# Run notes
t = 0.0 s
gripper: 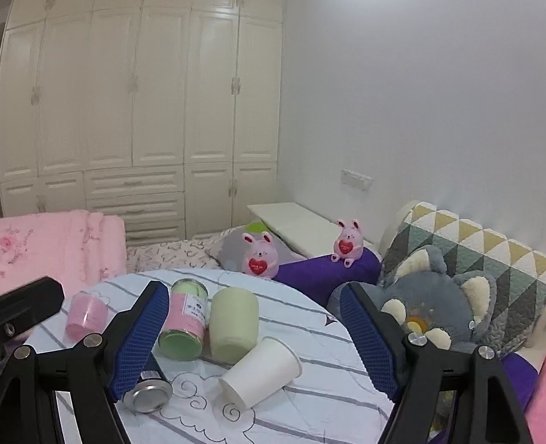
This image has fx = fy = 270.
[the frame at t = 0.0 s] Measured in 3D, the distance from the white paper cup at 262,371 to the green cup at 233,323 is 0.1 m.
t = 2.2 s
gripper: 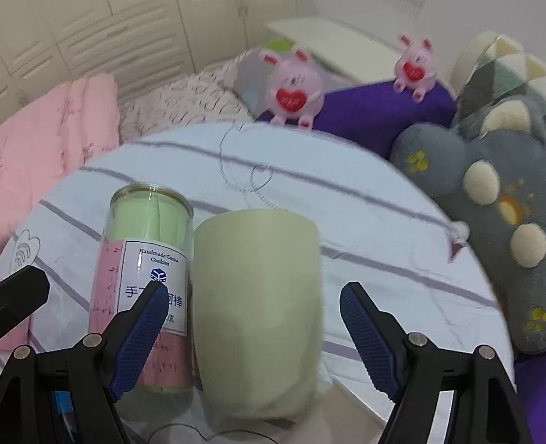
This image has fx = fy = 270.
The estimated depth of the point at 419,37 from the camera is 0.8 m.
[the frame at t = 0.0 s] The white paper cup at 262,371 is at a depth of 0.3 m.
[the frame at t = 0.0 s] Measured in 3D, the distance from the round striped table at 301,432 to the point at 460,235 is 0.8 m.
